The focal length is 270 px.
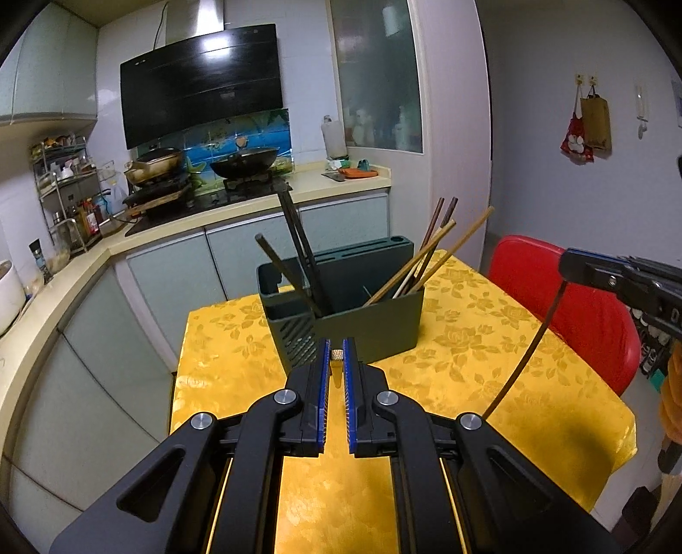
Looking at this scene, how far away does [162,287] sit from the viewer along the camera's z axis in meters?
0.906

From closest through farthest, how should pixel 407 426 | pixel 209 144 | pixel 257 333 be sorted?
1. pixel 407 426
2. pixel 257 333
3. pixel 209 144

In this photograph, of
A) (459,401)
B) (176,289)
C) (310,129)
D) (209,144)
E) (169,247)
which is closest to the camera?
(459,401)

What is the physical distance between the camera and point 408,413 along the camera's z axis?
0.071 meters

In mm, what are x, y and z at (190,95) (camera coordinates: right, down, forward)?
(-722, -884, 911)

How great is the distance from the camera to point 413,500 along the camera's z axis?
41 millimetres

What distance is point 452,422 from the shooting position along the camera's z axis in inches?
2.77

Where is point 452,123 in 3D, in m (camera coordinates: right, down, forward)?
(0.373, -0.514, 0.730)

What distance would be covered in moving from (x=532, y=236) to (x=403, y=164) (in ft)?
5.075

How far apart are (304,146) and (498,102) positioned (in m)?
1.646

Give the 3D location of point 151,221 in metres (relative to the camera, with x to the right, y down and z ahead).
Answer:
(-0.820, -0.246, 0.922)

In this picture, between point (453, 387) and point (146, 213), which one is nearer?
point (453, 387)

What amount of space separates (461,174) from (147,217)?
52.64 inches

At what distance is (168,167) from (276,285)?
37.66 inches

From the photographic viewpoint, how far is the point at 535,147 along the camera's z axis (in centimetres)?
142.2

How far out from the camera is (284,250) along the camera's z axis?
1030mm

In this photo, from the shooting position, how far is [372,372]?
0.098 meters

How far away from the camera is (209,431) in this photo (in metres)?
0.060

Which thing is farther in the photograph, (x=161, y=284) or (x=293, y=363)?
(x=161, y=284)

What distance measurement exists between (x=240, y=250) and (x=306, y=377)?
958 mm

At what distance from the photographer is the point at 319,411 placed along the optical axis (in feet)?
0.250

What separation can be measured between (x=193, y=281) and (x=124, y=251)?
327mm

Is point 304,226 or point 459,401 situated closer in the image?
point 459,401
